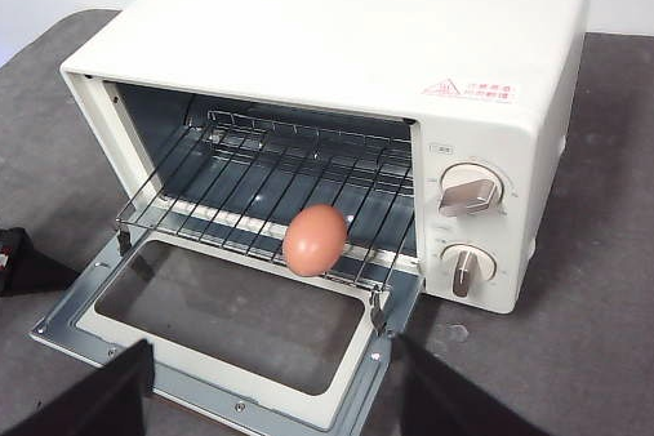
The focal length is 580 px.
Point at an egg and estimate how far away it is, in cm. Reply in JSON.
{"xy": [316, 231], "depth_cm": 42.1}
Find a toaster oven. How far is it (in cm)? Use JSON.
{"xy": [391, 88], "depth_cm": 35.2}
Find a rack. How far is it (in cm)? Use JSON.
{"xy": [232, 178], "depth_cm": 61.8}
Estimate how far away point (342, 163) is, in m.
0.574
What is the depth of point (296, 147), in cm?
59.6
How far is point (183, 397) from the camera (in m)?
0.439
